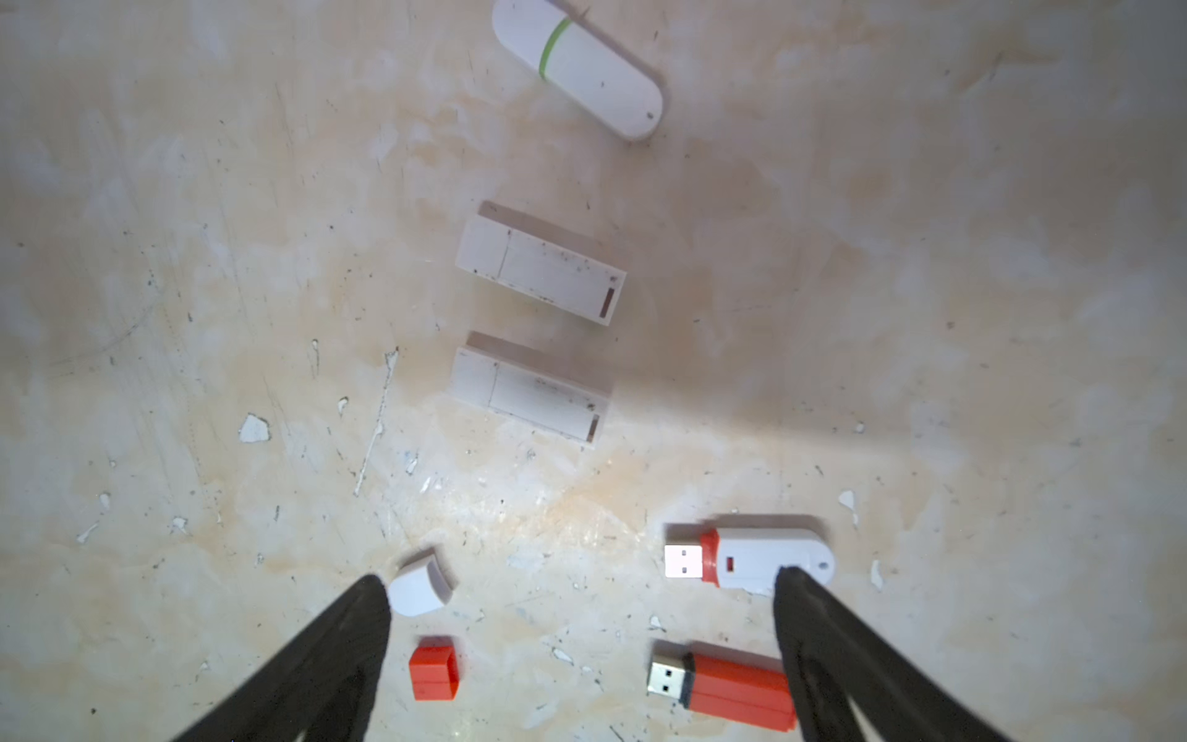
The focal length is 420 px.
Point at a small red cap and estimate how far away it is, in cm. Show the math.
Location: (434, 660)
Opposite edges: (410, 673), (458, 672)
Size in pixels = √((458 − 410)² + (673 − 672)²) = 48 px
True size ≈ 1.9 cm
Depth = focal length × true size ÷ size in pixels = 420 × 1.9 ÷ 48 = 16.6 cm
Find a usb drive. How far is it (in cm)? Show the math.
Location: (739, 558)
Opposite edges: (664, 561), (834, 561)
Size in pixels = 834 − 664 = 170 px
True size ≈ 5.6 cm
Depth = focal length × true size ÷ size in pixels = 420 × 5.6 ÷ 170 = 13.8 cm
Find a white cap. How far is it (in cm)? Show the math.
Location: (418, 591)
Opposite edges: (406, 566), (427, 612)
Size in pixels = √((427 − 406)² + (612 − 566)²) = 51 px
True size ≈ 1.9 cm
Depth = focal length × true size ÷ size in pixels = 420 × 1.9 ÷ 51 = 15.6 cm
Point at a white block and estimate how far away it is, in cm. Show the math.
Location: (517, 251)
Opposite edges: (464, 230), (621, 291)
Size in pixels = √((621 − 464)² + (291 − 230)²) = 168 px
True size ≈ 5.6 cm
Depth = focal length × true size ÷ size in pixels = 420 × 5.6 ÷ 168 = 14.0 cm
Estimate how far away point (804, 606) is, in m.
0.086
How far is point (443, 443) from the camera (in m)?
0.157
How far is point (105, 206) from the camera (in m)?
0.160
